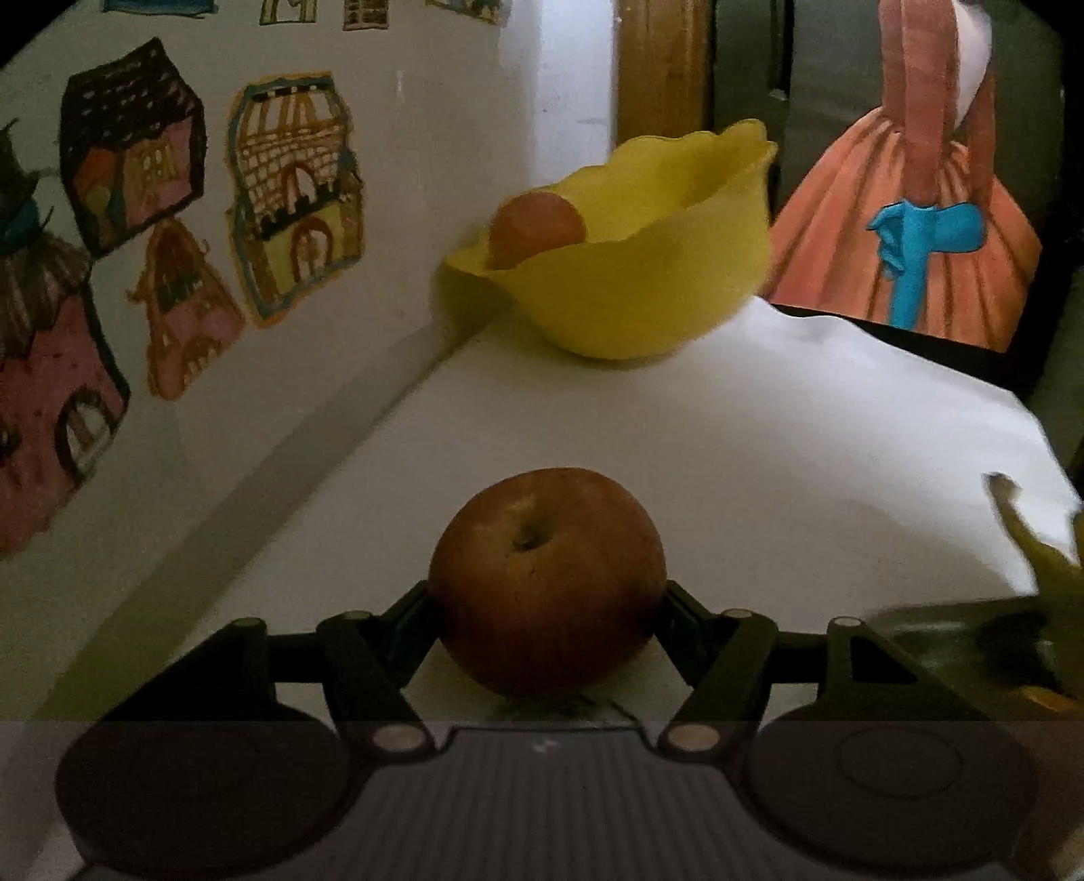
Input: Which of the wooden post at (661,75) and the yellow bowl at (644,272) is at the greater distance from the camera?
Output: The wooden post is the more distant one.
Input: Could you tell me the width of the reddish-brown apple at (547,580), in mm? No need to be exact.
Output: I'd put it at 61 mm.
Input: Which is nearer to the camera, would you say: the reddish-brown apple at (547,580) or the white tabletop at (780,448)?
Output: The reddish-brown apple is closer to the camera.
